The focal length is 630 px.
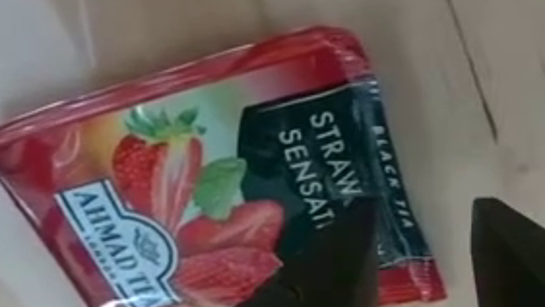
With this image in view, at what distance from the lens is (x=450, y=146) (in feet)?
0.377

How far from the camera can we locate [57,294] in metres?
0.149

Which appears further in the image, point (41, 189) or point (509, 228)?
point (41, 189)

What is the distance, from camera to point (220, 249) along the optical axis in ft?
0.425

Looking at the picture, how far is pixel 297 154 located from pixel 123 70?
3.5 centimetres

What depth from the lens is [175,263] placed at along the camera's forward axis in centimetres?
13.3

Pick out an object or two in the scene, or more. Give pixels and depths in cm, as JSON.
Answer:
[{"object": "red tea sachet", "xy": [208, 204], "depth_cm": 12.4}]

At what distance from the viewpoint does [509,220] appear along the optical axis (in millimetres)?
92

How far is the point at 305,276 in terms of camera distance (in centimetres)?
7.6

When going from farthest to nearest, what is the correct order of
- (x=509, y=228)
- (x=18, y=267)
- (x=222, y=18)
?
(x=18, y=267) → (x=222, y=18) → (x=509, y=228)

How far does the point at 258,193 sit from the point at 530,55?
2.19 inches

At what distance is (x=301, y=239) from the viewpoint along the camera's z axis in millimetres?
125

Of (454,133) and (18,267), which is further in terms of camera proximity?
(18,267)

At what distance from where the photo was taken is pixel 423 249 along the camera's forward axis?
0.124 m

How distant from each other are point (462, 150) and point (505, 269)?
3.6 cm

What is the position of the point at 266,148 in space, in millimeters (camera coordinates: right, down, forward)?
(-1, -1, 117)

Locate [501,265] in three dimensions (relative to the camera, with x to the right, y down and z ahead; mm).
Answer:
(32, 16, 85)

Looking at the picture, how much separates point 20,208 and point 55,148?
0.016m
